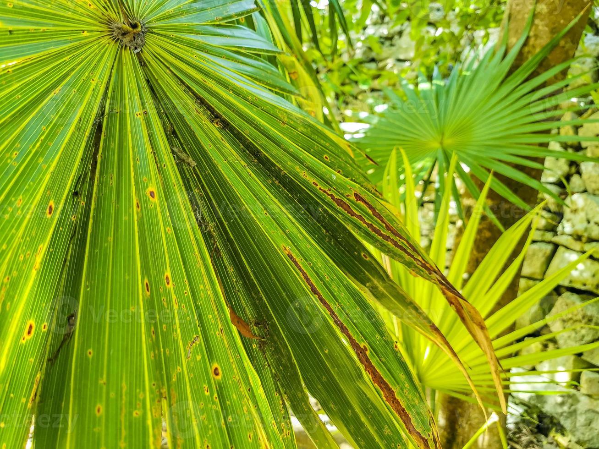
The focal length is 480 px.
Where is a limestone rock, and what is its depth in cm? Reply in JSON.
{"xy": [563, 368], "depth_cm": 148.9}
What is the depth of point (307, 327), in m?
0.261
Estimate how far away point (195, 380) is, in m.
0.234
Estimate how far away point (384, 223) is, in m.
0.267
